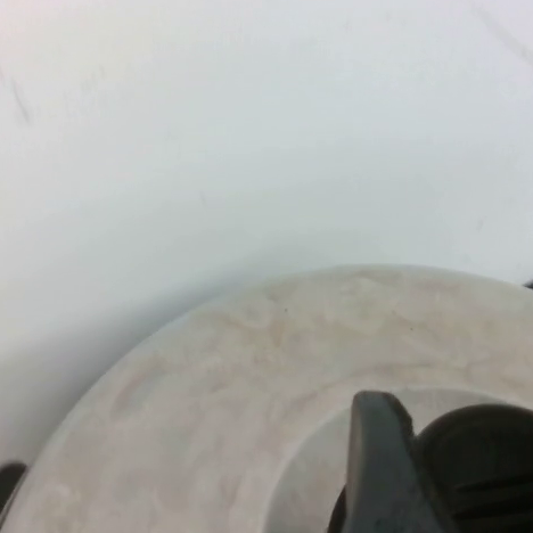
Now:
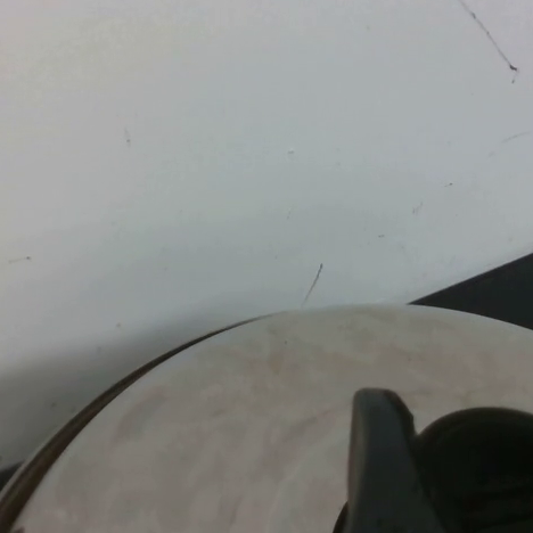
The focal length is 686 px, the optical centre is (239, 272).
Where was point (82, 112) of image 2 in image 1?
[168, 198]
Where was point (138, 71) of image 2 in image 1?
[213, 158]
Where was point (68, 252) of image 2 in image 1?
[161, 311]
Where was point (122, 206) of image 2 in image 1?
[205, 268]
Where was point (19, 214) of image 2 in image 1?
[119, 286]
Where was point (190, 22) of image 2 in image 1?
[257, 112]
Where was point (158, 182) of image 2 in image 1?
[236, 244]
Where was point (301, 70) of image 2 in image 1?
[359, 133]
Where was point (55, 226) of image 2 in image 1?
[149, 291]
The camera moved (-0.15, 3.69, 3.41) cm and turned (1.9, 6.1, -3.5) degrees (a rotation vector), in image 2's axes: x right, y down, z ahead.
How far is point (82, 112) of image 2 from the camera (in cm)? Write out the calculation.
In image 1: (168, 198)
Lens distortion: small
With the camera's turn undone = (168, 198) rotated by (-1.9, -6.1, 3.5) degrees = (98, 213)
Parallax in y = 213 - 112 = 101 px
Pixels from centre = 213 - 272 = -59 px
Depth = (focal length * move down - pixels from centre * move ahead) / parallax = (686 * 3.69 - (-59) * 3.41) / 101 = (2531.34 - (-201.19)) / 101 = 2732.53 / 101 = 27.1 cm
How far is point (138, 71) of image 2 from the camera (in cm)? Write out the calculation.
In image 1: (213, 158)
Lens distortion: small
With the camera's turn undone = (213, 158) rotated by (-1.9, -6.1, 3.5) degrees = (146, 177)
Parallax in y = 177 - 71 = 106 px
Pixels from centre = 177 - 272 = -95 px
Depth = (focal length * move down - pixels from centre * move ahead) / parallax = (686 * 3.69 - (-95) * 3.41) / 106 = (2531.34 - (-323.95)) / 106 = 2855.29 / 106 = 26.9 cm
